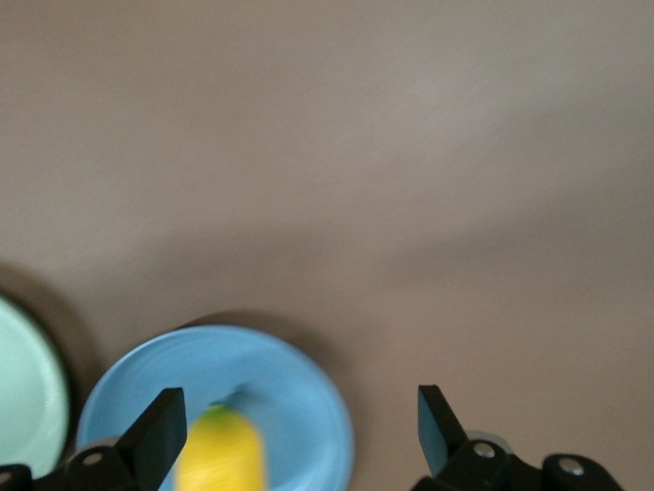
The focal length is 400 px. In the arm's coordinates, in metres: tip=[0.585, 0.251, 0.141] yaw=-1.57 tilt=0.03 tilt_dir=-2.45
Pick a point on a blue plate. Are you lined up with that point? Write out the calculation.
Blue plate: at (269, 381)
Where the gripper would land: (310, 299)
Offset right in the image ≈ -0.033 m
Offset up in the image ≈ -0.064 m
Image right, in the arm's axes = (cos(yaw), sin(yaw)) = (cos(-1.57), sin(-1.57)) = (0.001, -1.000)
Image up, in the arm's axes = (-sin(yaw), cos(yaw)) = (1.000, 0.001)
Move = offset right × image right + offset up × image up = -0.033 × (0.001, -1.000) + (-0.064) × (1.000, 0.001) = (-0.064, 0.033) m
Target = tip + move = (0.585, 0.251) + (-0.064, 0.033) = (0.521, 0.284) m
Distance to move = √((-0.064)² + 0.033²) = 0.072 m
Lined up (within 0.02 m)? 0.072 ≥ 0.02, so no
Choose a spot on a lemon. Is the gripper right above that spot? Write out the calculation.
Lemon: at (221, 457)
Where the gripper would land: (310, 299)
Offset right in the image ≈ -0.063 m
Offset up in the image ≈ -0.100 m
Image right, in the arm's axes = (cos(yaw), sin(yaw)) = (cos(-1.57), sin(-1.57)) = (0.001, -1.000)
Image up, in the arm's axes = (-sin(yaw), cos(yaw)) = (1.000, 0.001)
Move = offset right × image right + offset up × image up = -0.063 × (0.001, -1.000) + (-0.100) × (1.000, 0.001) = (-0.100, 0.063) m
Target = tip + move = (0.585, 0.251) + (-0.100, 0.063) = (0.485, 0.314) m
Distance to move = √((-0.100)² + 0.063²) = 0.118 m
Lined up (within 0.02 m)? 0.118 ≥ 0.02, so no
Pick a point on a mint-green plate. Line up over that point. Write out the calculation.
Mint-green plate: at (35, 403)
Where the gripper would land: (310, 299)
Offset right in the image ≈ -0.215 m
Offset up in the image ≈ -0.077 m
Image right, in the arm's axes = (cos(yaw), sin(yaw)) = (cos(-1.57), sin(-1.57)) = (0.001, -1.000)
Image up, in the arm's axes = (-sin(yaw), cos(yaw)) = (1.000, 0.001)
Move = offset right × image right + offset up × image up = -0.215 × (0.001, -1.000) + (-0.077) × (1.000, 0.001) = (-0.077, 0.215) m
Target = tip + move = (0.585, 0.251) + (-0.077, 0.215) = (0.508, 0.466) m
Distance to move = √((-0.077)² + 0.215²) = 0.228 m
Lined up to begin with (within 0.02 m)? 0.228 ≥ 0.02, so no
